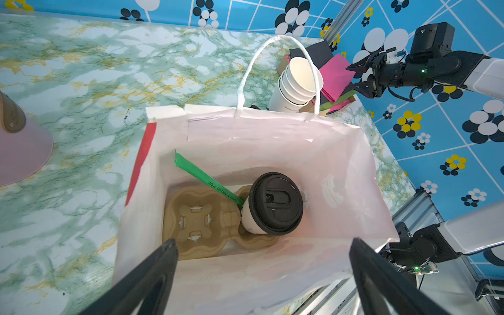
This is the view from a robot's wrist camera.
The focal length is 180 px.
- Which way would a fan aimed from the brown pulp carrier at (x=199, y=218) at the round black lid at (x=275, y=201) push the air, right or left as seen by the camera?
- right
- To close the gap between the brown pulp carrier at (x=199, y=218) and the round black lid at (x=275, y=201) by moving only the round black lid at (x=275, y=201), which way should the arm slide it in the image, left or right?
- left
